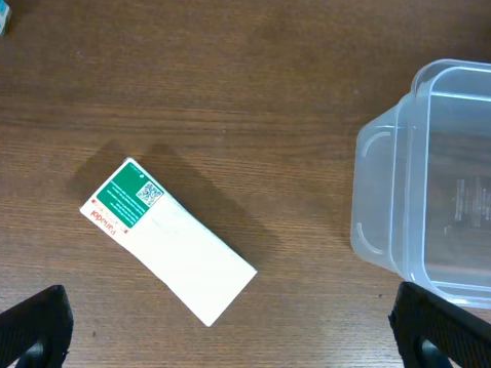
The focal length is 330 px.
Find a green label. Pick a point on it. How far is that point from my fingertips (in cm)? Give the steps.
Where the fingertips would meet: pixel (232, 302), depth ≈ 9.5 cm
Green label: pixel (129, 194), depth ≈ 22.9 cm
Ahead = object depth - fingertip depth = 22.9 - 9.5 = 13.4 cm
Right of the fingertips ≈ -7.2 cm
Down from the fingertips ≈ -2.7 cm
Straight-line distance = sqrt(ahead^2 + right^2 + down^2) = sqrt(13.4^2 + (-7.2)^2 + (-2.7)^2) = 15.4 cm
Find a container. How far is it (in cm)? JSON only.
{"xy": [458, 184], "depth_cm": 28.0}
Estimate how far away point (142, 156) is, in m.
0.26
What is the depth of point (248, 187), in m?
0.27
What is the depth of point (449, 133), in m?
0.28
